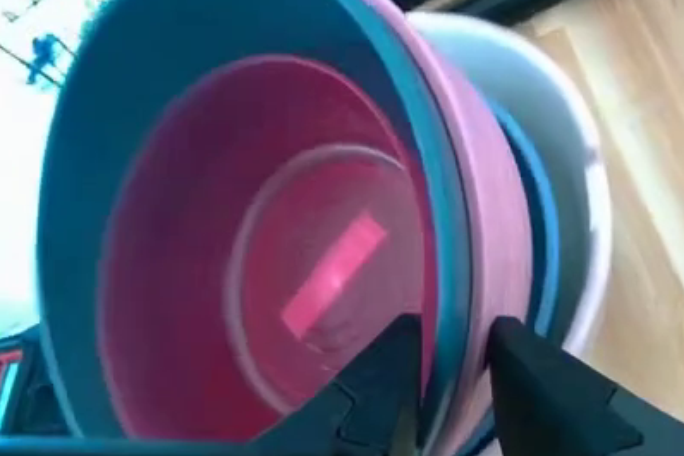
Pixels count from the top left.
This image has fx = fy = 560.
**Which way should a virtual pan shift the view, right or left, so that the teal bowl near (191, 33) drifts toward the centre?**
Left.

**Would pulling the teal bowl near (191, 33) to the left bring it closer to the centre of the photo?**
No.

